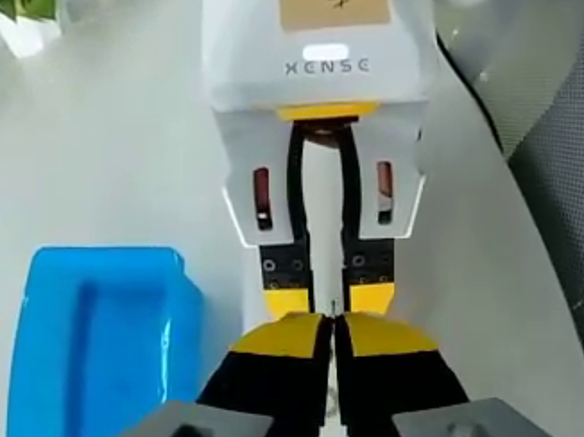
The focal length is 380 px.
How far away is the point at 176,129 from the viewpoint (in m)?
0.340

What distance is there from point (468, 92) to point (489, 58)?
0.189 feet

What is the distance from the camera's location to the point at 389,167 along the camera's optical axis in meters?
0.150

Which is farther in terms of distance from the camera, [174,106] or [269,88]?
[174,106]

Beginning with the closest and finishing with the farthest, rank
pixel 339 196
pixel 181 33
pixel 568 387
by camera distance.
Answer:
pixel 568 387, pixel 339 196, pixel 181 33

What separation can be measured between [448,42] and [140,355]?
0.418 m

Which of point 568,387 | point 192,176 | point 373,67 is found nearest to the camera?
point 373,67

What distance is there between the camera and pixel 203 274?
260 mm

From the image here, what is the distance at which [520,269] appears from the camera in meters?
0.221

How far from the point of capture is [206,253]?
268 mm

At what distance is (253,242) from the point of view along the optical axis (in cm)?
16.4

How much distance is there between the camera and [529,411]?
0.570 feet

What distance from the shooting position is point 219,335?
236mm

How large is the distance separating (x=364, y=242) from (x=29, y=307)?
0.722ft

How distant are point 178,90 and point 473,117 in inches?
11.63

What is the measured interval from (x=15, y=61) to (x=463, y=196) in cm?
72.5

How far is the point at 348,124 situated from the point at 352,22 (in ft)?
0.235

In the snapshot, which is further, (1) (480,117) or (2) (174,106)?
(2) (174,106)

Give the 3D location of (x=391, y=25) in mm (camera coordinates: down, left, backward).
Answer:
(-42, -22, -74)

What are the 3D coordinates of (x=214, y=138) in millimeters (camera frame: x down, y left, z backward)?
(-69, 70, -326)

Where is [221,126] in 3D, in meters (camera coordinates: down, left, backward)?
(-0.036, 0.029, -0.147)

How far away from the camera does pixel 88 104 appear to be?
0.388m

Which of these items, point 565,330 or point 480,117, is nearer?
point 565,330
